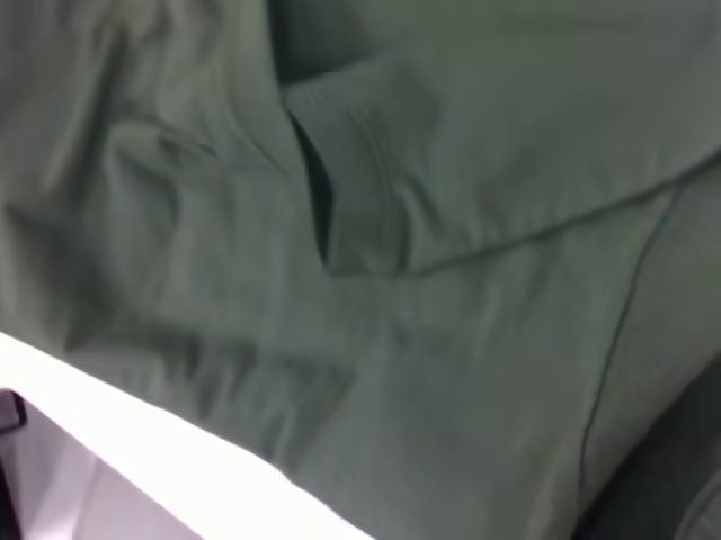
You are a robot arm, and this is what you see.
<question>The shirt at <428, 282> is less than 20 cm from camera, true?
(A) No
(B) Yes</question>
<answer>A</answer>
<question>Is it point <34, 165> or point <188, 74> that's closer to the camera?
(A) point <188, 74>
(B) point <34, 165></question>
<answer>A</answer>
<question>Of point <420, 483> and point <160, 293>, which lies nearer to the camera?
(A) point <420, 483>
(B) point <160, 293></question>
<answer>A</answer>
<question>In terms of distance from the camera, does point <367, 326> exceed point <660, 441>?
(A) No
(B) Yes</question>
<answer>B</answer>
<question>Along the viewing direction, how far away is point <623, 133>?
(A) 25 cm
(B) 54 cm</question>
<answer>A</answer>
